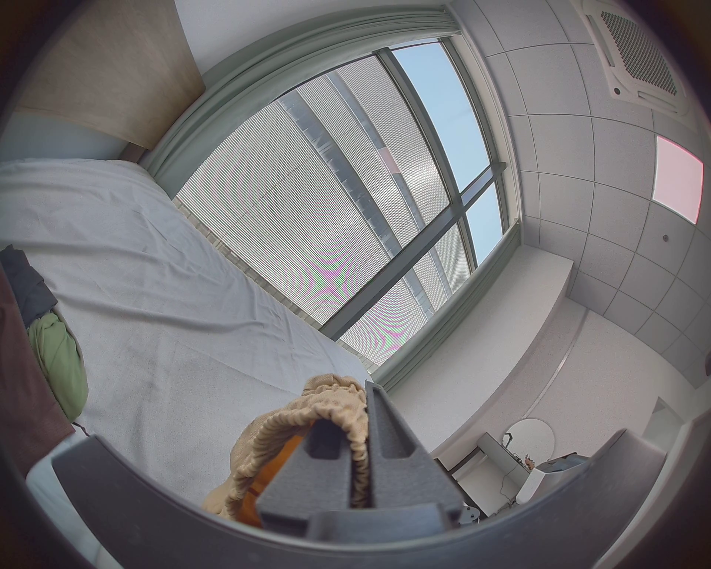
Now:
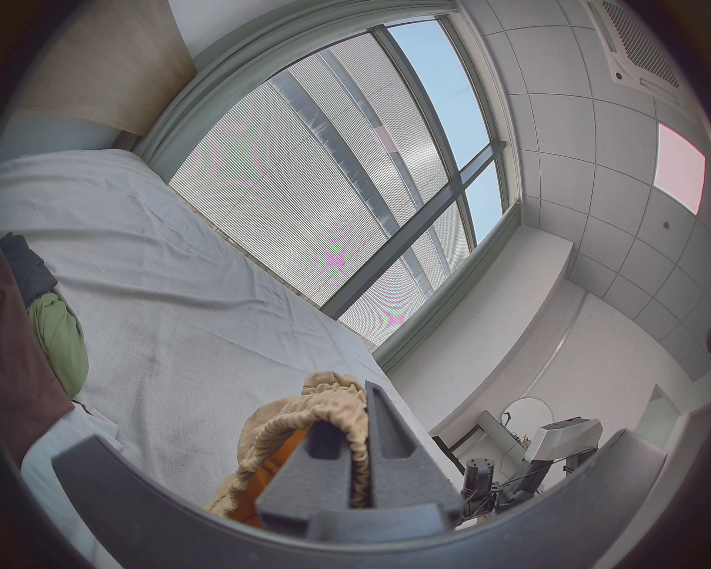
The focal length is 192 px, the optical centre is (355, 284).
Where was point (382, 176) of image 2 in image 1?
[384, 195]
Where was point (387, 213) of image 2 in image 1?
[389, 232]
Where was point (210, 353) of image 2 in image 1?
[208, 379]
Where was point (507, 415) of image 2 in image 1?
[508, 435]
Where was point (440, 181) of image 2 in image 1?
[441, 202]
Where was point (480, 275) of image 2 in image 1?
[481, 295]
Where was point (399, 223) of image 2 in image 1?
[400, 243]
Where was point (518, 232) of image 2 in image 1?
[519, 252]
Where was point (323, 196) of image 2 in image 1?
[326, 217]
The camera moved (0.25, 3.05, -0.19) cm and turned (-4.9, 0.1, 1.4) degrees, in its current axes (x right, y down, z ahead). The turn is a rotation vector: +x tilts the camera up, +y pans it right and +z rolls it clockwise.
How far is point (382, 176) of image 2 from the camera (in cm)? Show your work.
Same point in image 1: (384, 195)
Lens distortion: too large to triangulate
Estimated depth ≈ 124.8 cm
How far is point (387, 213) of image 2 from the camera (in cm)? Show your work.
Same point in image 1: (389, 232)
Lens distortion: small
Without the rotation = (389, 232) rotated by (4.9, -0.1, -1.4) degrees = (388, 213)
Disparity in x = 388 - 387 = 1 px, too small to triangulate
Estimated depth ≈ 141.3 cm
